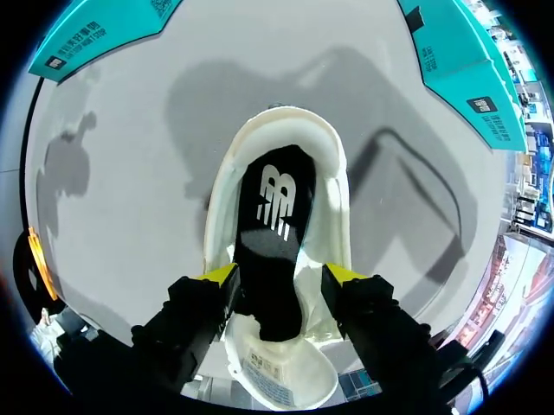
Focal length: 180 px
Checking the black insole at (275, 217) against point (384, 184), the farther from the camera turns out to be point (384, 184).
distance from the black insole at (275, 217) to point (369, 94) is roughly 18.1 cm
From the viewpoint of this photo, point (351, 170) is 18.8 cm away.
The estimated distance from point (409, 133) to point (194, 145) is 26.2 cm.
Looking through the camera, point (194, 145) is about 16.7 cm away.
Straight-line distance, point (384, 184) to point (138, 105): 31.3 cm.
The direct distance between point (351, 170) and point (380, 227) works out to 8.3 cm.
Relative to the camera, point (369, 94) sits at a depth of 17.6 cm.
